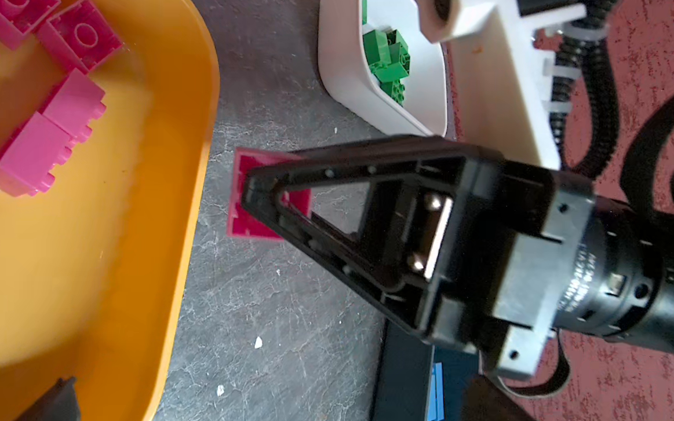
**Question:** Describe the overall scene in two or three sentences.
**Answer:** A black robotic gripper reaches in from the right over a dark grey surface, with a pink toy brick at its fingertips. An orange-yellow container with more pink bricks is on the left, and a white container with green bricks is near the top. A mottled reddish surface shows along the right side.

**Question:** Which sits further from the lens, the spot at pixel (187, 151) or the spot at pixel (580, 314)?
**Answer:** spot at pixel (187, 151)

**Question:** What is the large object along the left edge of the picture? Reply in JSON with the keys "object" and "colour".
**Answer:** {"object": "bin", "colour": "orange-yellow"}

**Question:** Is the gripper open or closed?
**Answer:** The gripper is closed on a pink brick.

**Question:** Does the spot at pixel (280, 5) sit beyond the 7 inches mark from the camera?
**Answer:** Yes

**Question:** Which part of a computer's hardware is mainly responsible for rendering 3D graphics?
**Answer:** The graphics card (GPU)

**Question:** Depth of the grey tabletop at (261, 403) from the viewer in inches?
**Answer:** 13.1

